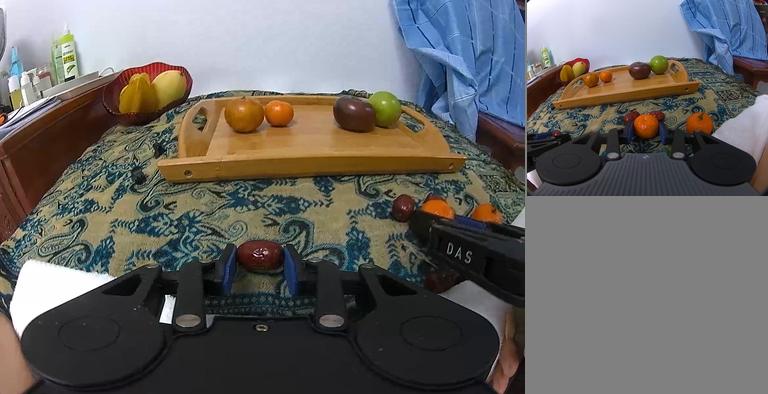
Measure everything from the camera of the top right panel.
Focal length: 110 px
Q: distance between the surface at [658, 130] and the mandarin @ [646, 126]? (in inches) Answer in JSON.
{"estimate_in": 0.7}
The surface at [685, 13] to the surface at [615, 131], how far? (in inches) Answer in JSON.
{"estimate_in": 30.0}
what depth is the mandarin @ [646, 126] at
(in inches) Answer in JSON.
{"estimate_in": 5.1}
